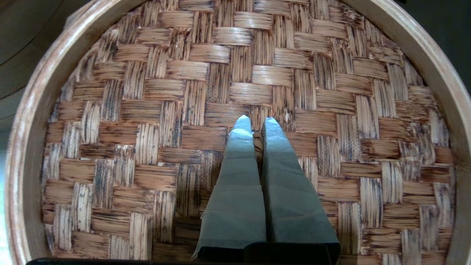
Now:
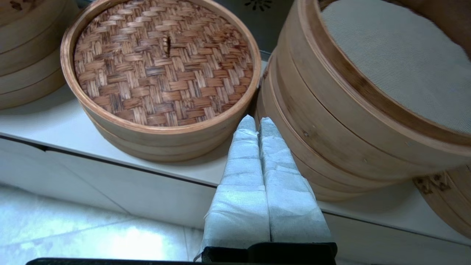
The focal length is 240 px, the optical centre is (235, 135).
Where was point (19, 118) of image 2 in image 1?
out of view
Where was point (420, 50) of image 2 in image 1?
out of view
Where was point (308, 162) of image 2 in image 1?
out of view
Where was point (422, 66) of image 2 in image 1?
out of view
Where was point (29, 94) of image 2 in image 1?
out of view
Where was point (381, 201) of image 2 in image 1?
out of view
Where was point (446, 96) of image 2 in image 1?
out of view
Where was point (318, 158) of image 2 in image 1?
out of view
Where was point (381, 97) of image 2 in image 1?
out of view
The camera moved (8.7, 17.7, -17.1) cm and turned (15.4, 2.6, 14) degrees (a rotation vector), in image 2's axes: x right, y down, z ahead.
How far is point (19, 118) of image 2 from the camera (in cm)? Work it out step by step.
Match in image 1: out of view, so can't triangulate
Depth ≈ 35.9 cm
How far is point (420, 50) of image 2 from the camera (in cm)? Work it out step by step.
Match in image 1: out of view, so can't triangulate
Depth ≈ 28.7 cm
